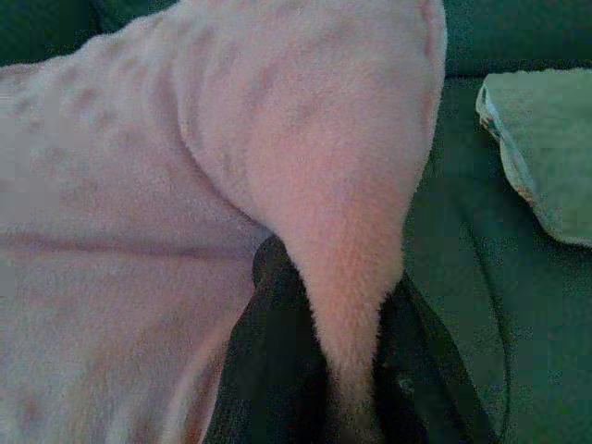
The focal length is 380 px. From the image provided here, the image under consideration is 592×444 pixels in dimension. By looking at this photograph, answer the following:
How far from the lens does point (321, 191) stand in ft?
0.210

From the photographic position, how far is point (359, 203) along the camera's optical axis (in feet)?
0.199

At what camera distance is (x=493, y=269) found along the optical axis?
243 millimetres

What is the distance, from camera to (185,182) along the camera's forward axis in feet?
0.344

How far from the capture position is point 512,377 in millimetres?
197

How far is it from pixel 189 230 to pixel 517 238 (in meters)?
0.236

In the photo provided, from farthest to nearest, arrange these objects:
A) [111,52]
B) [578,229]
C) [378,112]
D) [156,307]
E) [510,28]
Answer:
[510,28] > [578,229] > [111,52] > [156,307] > [378,112]

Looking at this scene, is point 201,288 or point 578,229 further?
point 578,229

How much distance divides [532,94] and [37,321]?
373 mm

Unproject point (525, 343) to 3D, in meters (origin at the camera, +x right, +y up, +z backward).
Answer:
(0.128, -0.070, -0.207)

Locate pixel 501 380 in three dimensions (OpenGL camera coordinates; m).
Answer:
(0.109, -0.086, -0.197)

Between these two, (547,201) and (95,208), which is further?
(547,201)

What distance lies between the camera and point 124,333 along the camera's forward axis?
8.7cm

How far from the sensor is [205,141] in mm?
98

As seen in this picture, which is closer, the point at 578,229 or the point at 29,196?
the point at 29,196

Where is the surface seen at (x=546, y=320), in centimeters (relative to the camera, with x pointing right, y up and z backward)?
(14.5, -5.9, -21.5)

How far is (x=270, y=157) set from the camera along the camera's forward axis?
77 millimetres

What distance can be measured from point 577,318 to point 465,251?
0.071 metres

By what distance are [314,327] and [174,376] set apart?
0.041 m

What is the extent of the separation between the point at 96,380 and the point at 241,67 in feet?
0.260

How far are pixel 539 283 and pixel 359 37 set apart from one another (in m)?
0.216

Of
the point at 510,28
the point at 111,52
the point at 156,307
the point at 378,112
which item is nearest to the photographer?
the point at 378,112

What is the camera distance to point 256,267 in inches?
2.95
